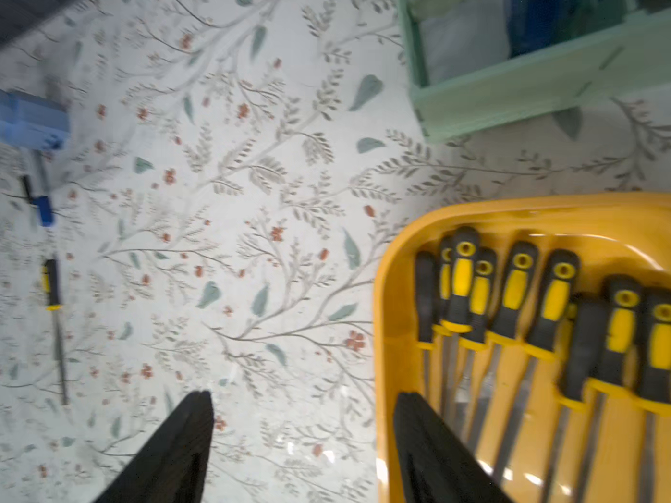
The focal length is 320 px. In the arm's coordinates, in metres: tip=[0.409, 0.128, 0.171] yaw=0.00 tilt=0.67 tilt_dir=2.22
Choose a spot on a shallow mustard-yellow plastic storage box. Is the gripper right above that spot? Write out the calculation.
Shallow mustard-yellow plastic storage box: at (668, 239)
Going straight down, the gripper lands at: (387, 324)
Offset right in the image ~ 0.138 m
Offset up in the image ~ 0.050 m
Image right, in the arm's axes = (cos(yaw), sin(yaw)) = (cos(0.00), sin(0.00)) = (1.000, 0.000)
Image up, in the arm's axes = (-sin(yaw), cos(yaw)) = (0.000, 1.000)
Move = offset right * image right + offset up * image up = 0.138 * (1.000, 0.000) + 0.050 * (0.000, 1.000) = (0.138, 0.050) m
Target = tip + move = (0.409, 0.128) + (0.138, 0.050) = (0.547, 0.178) m
Distance to move = sqrt(0.138**2 + 0.050**2) = 0.147 m
Lined up (within 0.02 m)? 0.147 >= 0.02, so no
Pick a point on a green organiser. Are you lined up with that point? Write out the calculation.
Green organiser: at (629, 48)
Going straight down, the gripper lands at: (387, 324)
Offset right in the image ~ 0.110 m
Offset up in the image ~ 0.128 m
Image right, in the arm's axes = (cos(yaw), sin(yaw)) = (cos(0.00), sin(0.00)) = (1.000, 0.000)
Image up, in the arm's axes = (-sin(yaw), cos(yaw)) = (0.000, 1.000)
Move = offset right * image right + offset up * image up = 0.110 * (1.000, 0.000) + 0.128 * (0.000, 1.000) = (0.110, 0.128) m
Target = tip + move = (0.409, 0.128) + (0.110, 0.128) = (0.519, 0.256) m
Distance to move = sqrt(0.110**2 + 0.128**2) = 0.169 m
Lined up (within 0.02 m)? 0.169 >= 0.02, so no
